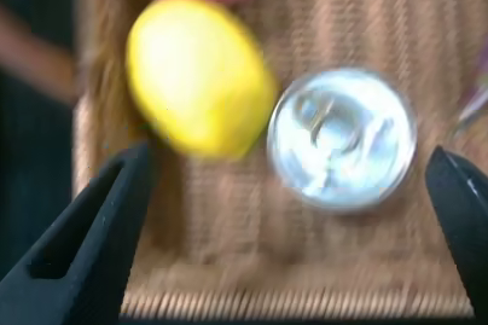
Determine whether the yellow fruit @ (203, 83) is wider than 0.04 meters.
Yep.
Does the tin @ (342, 126) fit in 0.16 meters of space side to side?
Yep.
How far from the camera would you say the tin @ (342, 126) is? Roughly is fine.
I'd estimate 0.18 meters.
